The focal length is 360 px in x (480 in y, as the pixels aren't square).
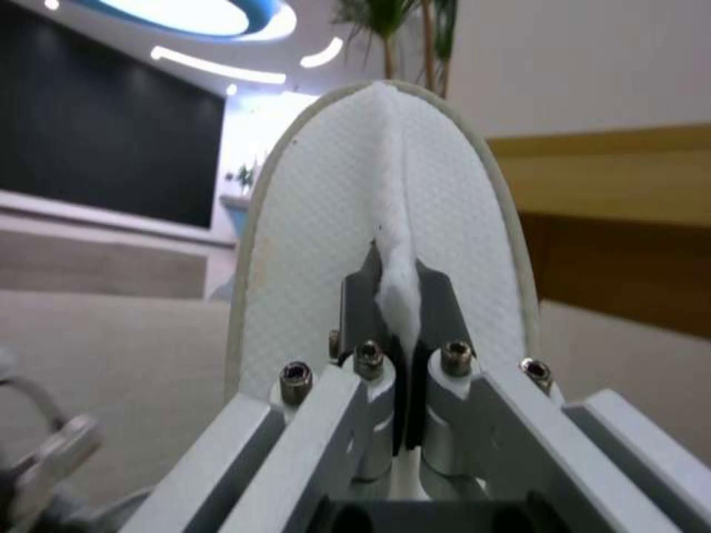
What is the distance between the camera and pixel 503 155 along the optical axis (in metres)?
0.596

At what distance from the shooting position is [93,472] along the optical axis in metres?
0.889
